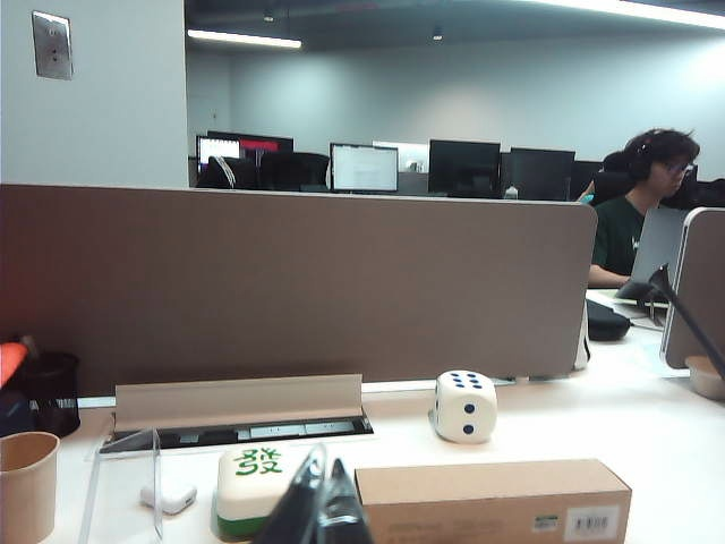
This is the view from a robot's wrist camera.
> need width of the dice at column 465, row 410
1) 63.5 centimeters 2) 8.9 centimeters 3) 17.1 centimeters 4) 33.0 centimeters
2
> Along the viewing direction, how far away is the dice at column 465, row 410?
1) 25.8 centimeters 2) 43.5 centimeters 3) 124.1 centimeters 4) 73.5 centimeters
4
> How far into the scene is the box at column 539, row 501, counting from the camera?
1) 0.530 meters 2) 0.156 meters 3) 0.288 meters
1
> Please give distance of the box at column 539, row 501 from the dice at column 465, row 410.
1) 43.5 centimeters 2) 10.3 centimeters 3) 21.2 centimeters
3
